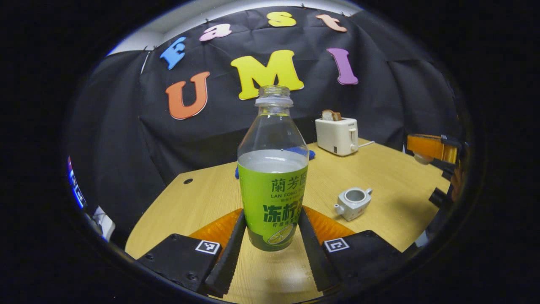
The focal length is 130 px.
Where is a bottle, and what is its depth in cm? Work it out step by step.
Location: (272, 148)
Edge pixels: (238, 168), (307, 168)
Size in the image = 307 - 238 = 69 px
Physical size ≈ 5.3 cm
Depth = focal length · physical size / size in the image = 130 · 5.3 / 69 = 10.0 cm
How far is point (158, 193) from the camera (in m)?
0.60
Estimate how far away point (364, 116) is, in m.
0.61
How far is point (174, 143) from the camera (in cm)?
63.3
